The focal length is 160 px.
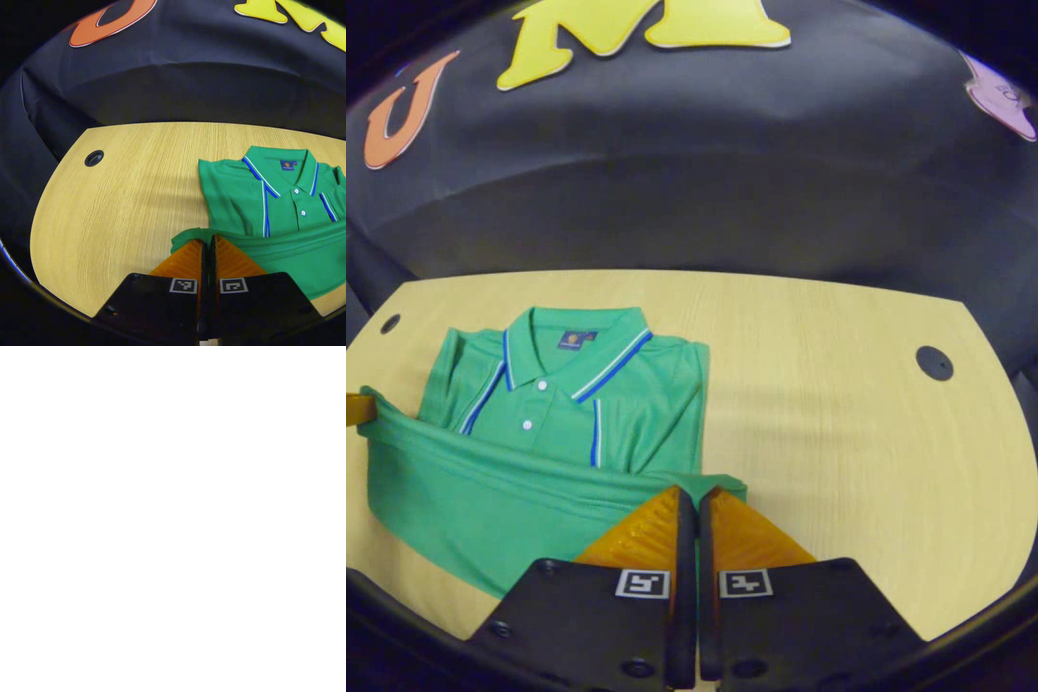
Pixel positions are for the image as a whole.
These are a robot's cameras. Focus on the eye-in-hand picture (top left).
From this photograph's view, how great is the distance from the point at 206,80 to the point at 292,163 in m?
0.27

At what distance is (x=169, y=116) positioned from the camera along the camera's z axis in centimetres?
37.3

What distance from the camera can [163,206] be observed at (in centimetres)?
26.3

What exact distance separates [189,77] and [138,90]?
12.3 centimetres

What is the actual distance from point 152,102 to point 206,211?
30.4 cm

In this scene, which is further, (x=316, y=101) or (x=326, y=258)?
(x=316, y=101)

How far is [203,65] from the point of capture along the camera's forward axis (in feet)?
0.74

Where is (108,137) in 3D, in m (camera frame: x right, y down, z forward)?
(-0.188, -0.111, 0.403)

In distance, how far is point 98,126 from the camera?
1.447 ft

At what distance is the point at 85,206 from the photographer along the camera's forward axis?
0.29m

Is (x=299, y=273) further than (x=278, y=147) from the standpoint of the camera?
No

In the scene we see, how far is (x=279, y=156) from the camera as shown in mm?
258

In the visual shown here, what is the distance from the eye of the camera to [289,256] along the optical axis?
141mm

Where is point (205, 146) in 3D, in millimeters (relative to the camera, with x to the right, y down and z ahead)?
(66, -63, 316)

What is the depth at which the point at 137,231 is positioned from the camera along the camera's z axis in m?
0.24

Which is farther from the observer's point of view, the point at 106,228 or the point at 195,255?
the point at 106,228

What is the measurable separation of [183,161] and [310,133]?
370 millimetres
